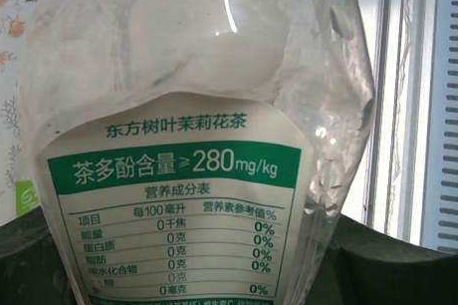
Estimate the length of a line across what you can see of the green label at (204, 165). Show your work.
Actual span: about 4.0 cm
Opposite edges: (50, 170), (299, 163)
Span in pixels = sqrt((299 - 50)^2 + (170 - 163)^2) = 249 px
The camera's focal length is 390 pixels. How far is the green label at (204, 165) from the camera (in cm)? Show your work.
Distance from the camera = focal length * actual span / span in pixels = 390 * 4.0 / 249 = 6.3 cm
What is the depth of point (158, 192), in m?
0.06
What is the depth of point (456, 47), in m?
0.35
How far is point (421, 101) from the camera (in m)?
0.35
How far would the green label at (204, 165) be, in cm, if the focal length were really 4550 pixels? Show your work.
Distance from the camera = focal length * actual span / span in pixels = 4550 * 4.0 / 249 = 73.1 cm
